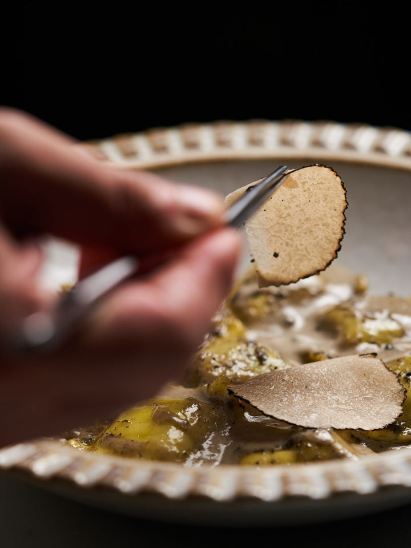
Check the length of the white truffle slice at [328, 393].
About 52 millimeters
